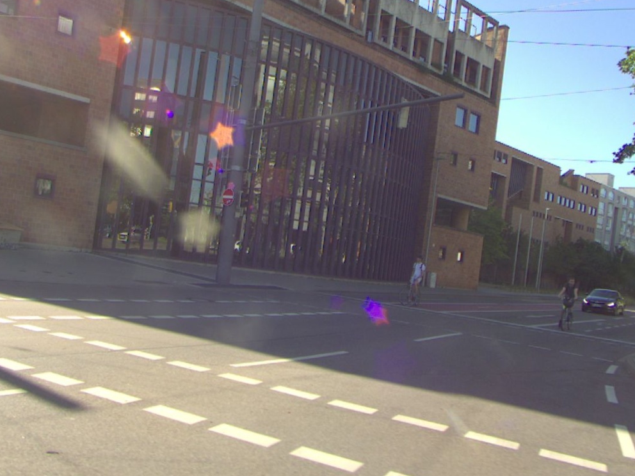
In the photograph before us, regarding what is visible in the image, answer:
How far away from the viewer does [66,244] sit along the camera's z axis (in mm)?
26277

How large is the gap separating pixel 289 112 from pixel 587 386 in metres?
23.8

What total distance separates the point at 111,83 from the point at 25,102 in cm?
409

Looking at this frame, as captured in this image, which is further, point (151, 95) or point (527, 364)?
point (151, 95)

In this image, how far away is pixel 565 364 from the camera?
12213 millimetres

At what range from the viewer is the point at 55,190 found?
25.8m

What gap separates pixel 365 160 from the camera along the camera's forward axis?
35.0m

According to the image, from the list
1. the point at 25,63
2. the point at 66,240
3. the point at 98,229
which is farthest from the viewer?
the point at 98,229

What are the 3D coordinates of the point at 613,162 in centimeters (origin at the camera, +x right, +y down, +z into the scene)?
(1609, -397, 3581)

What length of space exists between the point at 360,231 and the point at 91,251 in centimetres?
1463

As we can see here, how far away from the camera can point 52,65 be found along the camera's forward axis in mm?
25327

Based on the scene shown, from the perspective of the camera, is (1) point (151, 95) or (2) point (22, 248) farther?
(1) point (151, 95)

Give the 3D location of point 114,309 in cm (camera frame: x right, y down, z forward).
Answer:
(-405, 137, 1232)

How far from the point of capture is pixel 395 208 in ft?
125

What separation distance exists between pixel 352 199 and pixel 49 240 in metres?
15.9

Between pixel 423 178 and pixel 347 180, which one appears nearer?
pixel 347 180

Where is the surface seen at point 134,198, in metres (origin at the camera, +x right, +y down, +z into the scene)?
(-8.30, -1.72, 28.12)

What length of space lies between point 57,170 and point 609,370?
21.9 metres

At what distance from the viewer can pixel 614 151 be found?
3529 centimetres

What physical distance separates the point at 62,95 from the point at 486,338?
64.7 feet

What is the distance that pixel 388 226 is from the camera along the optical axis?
3764cm

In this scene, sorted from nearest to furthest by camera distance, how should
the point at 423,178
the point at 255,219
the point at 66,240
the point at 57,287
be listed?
the point at 57,287 → the point at 66,240 → the point at 255,219 → the point at 423,178

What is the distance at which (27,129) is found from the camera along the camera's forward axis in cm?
2864
